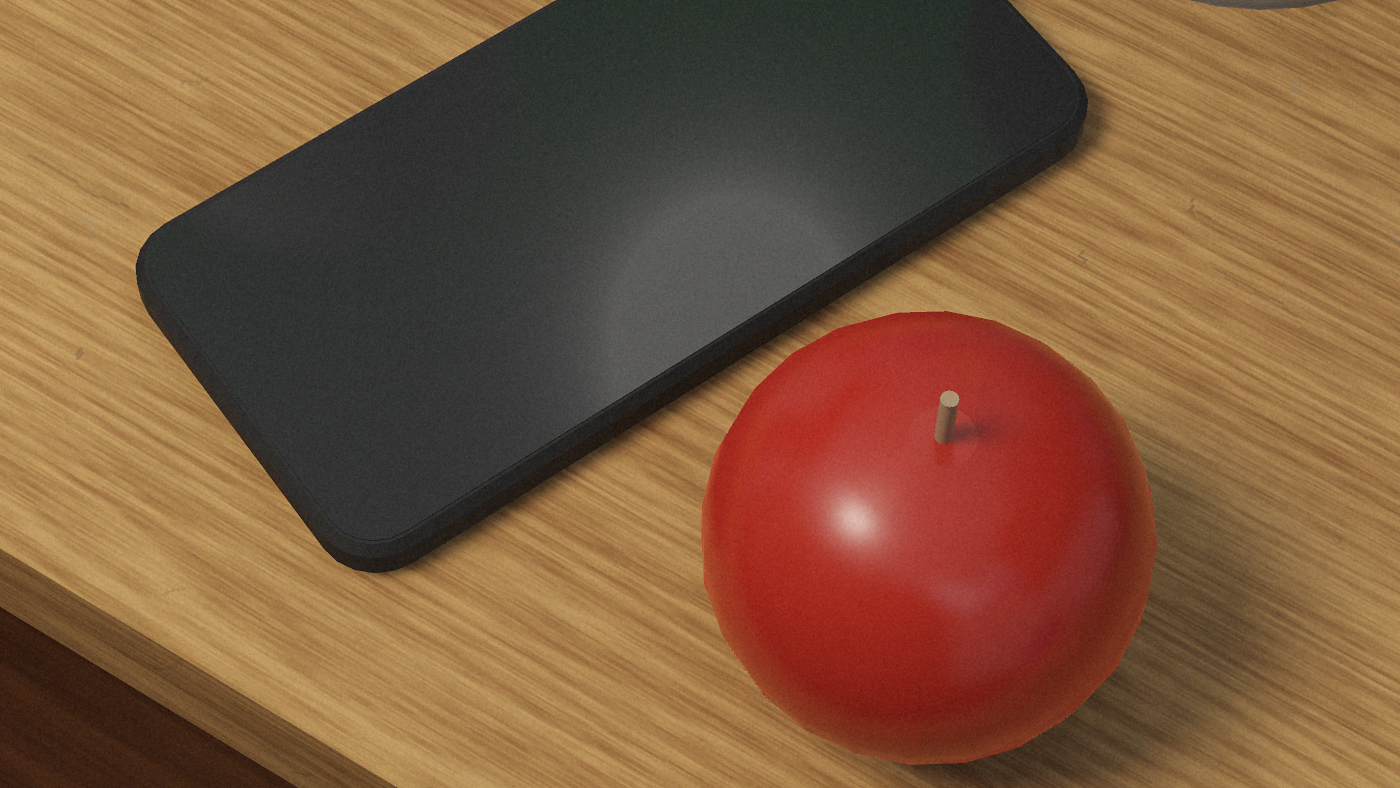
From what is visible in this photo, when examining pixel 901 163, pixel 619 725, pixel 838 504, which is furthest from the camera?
pixel 901 163

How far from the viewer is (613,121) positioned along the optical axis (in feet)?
1.76

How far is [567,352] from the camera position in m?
0.51

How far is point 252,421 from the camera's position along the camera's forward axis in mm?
508

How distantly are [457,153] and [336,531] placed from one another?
69mm

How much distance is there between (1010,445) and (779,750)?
68 mm

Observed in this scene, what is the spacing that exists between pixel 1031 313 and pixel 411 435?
0.10 meters

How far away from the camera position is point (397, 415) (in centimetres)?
50.9

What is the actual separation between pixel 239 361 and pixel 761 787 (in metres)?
0.10

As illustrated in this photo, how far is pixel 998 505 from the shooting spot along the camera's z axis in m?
0.45

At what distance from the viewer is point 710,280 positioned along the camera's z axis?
521mm

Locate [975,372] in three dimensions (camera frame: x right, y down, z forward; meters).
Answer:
(0.037, -0.003, 0.457)

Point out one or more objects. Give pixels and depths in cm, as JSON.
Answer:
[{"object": "phone", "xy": [581, 237], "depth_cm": 52.5}]

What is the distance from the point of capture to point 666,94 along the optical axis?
0.54 m

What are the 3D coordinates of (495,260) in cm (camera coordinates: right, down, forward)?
(-3.2, -2.1, 52.2)

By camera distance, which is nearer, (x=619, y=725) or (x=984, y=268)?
(x=619, y=725)

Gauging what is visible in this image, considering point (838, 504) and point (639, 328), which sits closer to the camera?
point (838, 504)

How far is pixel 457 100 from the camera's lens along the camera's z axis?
0.54m
